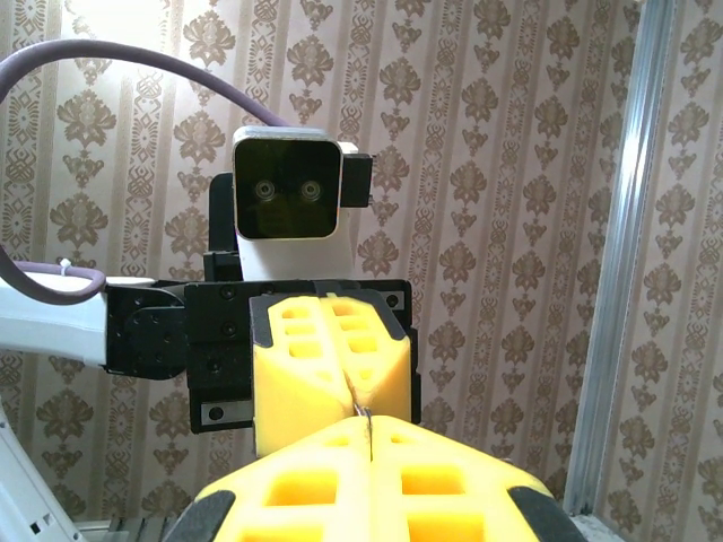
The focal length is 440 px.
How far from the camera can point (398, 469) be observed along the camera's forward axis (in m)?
0.069

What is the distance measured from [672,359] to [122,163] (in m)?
0.891

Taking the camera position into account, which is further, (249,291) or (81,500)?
(81,500)

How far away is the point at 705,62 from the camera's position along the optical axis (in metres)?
0.701

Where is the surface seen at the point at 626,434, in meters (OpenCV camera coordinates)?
(0.471, 0.294, 0.786)

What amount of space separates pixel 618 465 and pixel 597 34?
2.545ft

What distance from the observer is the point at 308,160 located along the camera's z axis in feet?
0.572

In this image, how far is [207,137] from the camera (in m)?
0.616

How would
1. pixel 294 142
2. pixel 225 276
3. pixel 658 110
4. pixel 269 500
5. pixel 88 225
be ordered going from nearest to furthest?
pixel 269 500
pixel 294 142
pixel 225 276
pixel 88 225
pixel 658 110

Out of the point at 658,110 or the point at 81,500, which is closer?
the point at 81,500

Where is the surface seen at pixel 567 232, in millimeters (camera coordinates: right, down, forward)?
(368, -70, 796)

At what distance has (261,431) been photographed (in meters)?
0.127

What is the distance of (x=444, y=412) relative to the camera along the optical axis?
764 millimetres

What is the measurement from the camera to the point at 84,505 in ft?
2.028

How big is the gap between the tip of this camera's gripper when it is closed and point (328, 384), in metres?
0.026

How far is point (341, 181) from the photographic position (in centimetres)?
18.5

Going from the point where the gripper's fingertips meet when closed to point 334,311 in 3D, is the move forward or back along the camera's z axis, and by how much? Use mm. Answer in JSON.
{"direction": "forward", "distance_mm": 70}

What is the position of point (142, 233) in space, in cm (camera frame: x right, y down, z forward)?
(-30.7, -5.2, 60.6)

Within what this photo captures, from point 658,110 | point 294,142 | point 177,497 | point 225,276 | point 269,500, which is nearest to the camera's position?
point 269,500

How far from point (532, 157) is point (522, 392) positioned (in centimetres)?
42.2

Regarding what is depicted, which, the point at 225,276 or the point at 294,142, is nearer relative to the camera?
the point at 294,142

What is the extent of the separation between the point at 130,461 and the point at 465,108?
2.438ft

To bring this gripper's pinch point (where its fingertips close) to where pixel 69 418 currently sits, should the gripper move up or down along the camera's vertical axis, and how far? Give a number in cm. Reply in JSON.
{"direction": "down", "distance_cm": 16.8}

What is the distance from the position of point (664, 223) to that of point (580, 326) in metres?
0.230

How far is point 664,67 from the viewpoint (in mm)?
765

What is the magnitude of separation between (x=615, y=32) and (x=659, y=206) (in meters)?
0.321

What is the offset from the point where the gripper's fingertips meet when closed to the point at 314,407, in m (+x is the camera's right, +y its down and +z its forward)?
(-0.014, 0.000, 0.022)
